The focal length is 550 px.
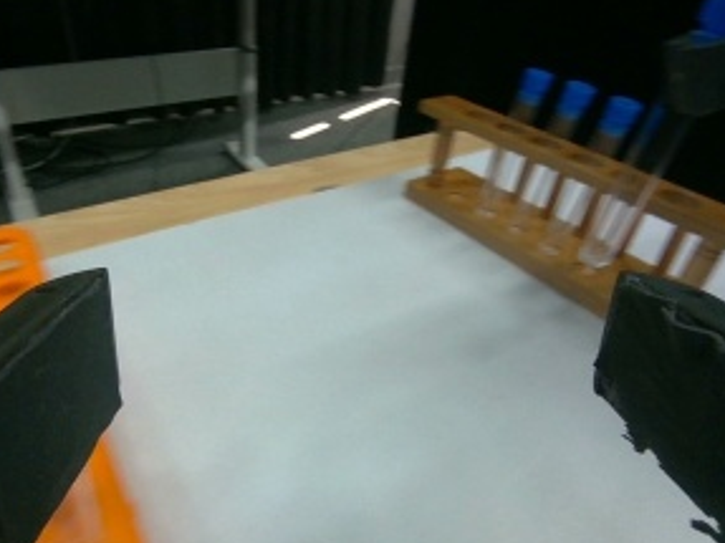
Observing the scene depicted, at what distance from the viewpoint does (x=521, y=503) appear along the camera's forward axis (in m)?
0.25

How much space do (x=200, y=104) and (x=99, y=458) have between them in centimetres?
224.2

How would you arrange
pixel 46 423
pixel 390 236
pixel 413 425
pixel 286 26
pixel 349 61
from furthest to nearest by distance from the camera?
1. pixel 349 61
2. pixel 286 26
3. pixel 390 236
4. pixel 413 425
5. pixel 46 423

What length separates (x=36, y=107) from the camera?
4.806ft

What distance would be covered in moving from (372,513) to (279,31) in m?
2.32

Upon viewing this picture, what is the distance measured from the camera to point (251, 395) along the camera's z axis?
283 millimetres

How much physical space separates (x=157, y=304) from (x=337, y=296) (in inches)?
4.51

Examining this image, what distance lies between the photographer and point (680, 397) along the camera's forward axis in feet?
0.26

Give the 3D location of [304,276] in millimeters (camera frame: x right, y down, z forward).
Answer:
(-41, 4, 375)

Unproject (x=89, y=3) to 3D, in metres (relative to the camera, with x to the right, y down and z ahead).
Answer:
(-0.870, -0.854, 1.665)

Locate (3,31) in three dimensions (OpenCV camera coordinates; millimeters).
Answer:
(-1072, -719, 1533)

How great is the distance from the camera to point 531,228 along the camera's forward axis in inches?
17.20

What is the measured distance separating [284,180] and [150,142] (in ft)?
5.45

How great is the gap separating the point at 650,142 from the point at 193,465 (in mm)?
238

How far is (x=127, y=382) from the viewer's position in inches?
10.94

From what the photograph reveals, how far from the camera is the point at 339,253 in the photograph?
402 mm

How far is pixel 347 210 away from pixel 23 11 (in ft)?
5.42

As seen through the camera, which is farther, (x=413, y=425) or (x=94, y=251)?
(x=94, y=251)

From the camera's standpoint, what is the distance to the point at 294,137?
7.186 ft

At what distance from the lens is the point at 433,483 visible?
0.26 metres

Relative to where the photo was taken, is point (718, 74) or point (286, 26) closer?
point (718, 74)

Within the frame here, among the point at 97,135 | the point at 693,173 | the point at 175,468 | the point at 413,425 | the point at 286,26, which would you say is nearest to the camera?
the point at 175,468

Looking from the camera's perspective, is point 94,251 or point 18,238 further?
point 94,251
